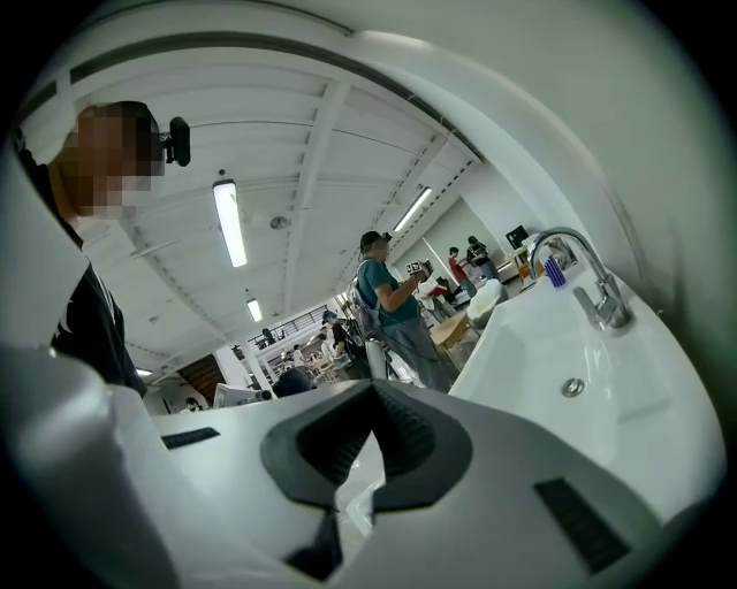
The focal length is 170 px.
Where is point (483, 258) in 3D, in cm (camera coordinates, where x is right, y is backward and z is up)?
(241.4, -333.9, 79.4)

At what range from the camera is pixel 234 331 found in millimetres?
4045

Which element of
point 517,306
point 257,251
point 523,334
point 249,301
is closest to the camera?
point 523,334

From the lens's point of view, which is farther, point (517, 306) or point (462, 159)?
point (462, 159)

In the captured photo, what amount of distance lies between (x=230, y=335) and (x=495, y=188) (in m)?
7.71

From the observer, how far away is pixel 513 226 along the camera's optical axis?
3.19 meters

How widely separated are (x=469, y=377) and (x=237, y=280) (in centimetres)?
365.4

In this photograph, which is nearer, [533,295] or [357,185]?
[533,295]

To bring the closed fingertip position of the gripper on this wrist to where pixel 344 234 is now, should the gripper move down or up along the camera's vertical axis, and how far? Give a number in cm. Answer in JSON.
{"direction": "up", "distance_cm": 140.0}

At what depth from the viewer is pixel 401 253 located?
4.92 meters

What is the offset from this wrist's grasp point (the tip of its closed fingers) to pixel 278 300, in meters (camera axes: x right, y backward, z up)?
(-2.450, -4.158, -0.103)

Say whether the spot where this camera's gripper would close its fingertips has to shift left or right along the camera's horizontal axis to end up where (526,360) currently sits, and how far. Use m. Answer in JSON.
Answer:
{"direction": "right", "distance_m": 0.570}

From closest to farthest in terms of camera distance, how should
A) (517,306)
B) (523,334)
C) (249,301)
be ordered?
(523,334)
(517,306)
(249,301)

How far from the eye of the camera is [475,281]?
361.2 cm

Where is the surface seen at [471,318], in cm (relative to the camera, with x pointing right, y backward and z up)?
(151.1, -239.8, -35.0)

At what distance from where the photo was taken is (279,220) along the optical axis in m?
1.80

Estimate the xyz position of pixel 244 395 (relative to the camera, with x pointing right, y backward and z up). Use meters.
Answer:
(-0.215, -0.232, -0.170)

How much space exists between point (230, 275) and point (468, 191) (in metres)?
5.53

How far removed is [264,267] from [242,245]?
4.251ft

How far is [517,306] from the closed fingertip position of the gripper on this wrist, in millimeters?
916

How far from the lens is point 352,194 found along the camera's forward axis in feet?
8.98

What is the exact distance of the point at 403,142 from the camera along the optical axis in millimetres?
2125

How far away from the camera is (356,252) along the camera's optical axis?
15.180 ft

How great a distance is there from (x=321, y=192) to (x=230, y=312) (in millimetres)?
3438

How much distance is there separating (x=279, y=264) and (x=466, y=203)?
15.198 ft

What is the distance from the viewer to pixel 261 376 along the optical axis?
4190 mm

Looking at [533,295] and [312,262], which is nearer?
[533,295]
